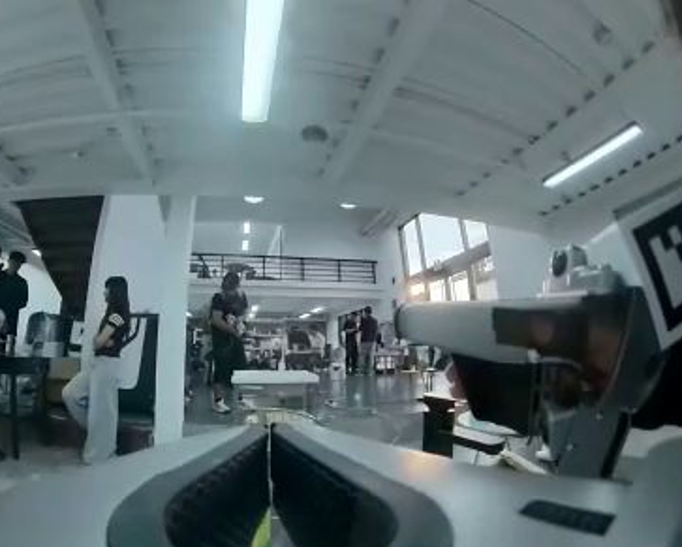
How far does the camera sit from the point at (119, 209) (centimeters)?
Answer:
240.4 centimeters.
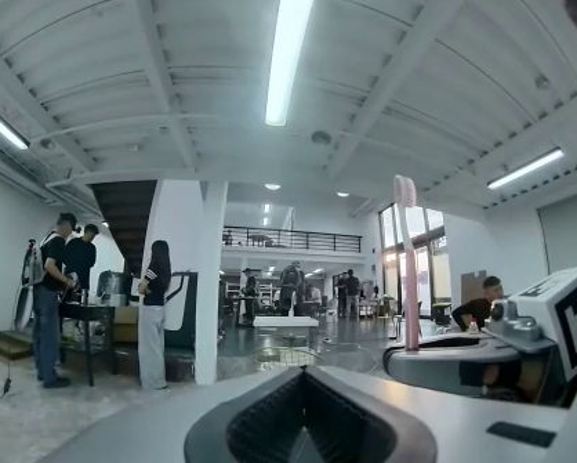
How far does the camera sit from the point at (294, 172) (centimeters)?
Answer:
292.2 centimeters.
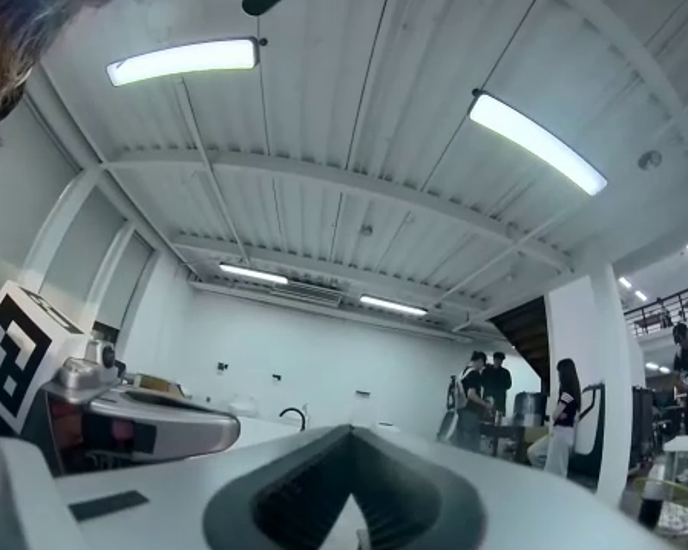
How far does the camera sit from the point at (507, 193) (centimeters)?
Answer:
181.5 centimeters.
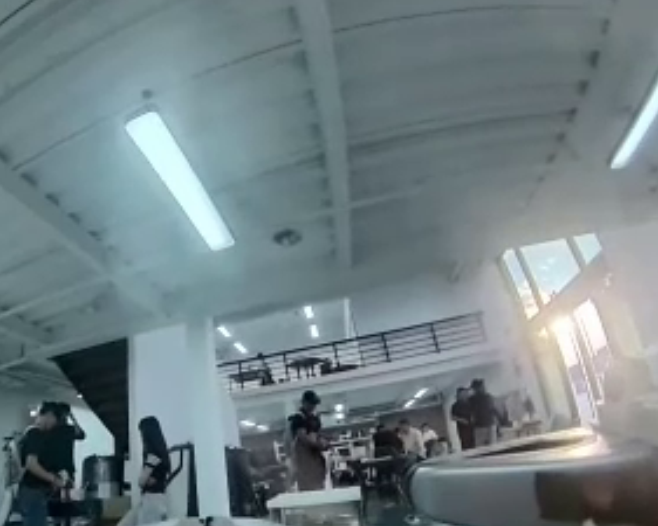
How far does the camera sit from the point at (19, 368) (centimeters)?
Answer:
335.1 centimeters.
